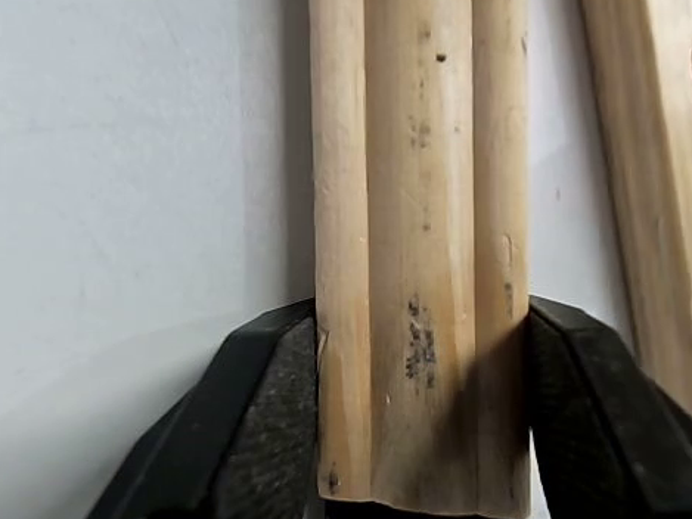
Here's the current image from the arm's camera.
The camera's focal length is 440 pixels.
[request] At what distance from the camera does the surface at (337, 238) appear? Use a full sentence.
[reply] Seen from the camera, the surface at (337, 238) lies at a depth of 0.085 m.
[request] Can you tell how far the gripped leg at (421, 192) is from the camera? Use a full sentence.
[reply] From where the picture was taken, the gripped leg at (421, 192) is about 0.083 m away.
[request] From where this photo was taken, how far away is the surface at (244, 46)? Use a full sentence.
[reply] The distance from the camera to the surface at (244, 46) is 0.098 m.
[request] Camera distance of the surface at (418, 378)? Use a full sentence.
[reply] In this image, the depth of the surface at (418, 378) is roughly 0.082 m.
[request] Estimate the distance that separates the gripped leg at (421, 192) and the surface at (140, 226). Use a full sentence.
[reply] In the real scene, the gripped leg at (421, 192) and the surface at (140, 226) are separated by 0.055 m, point to point.
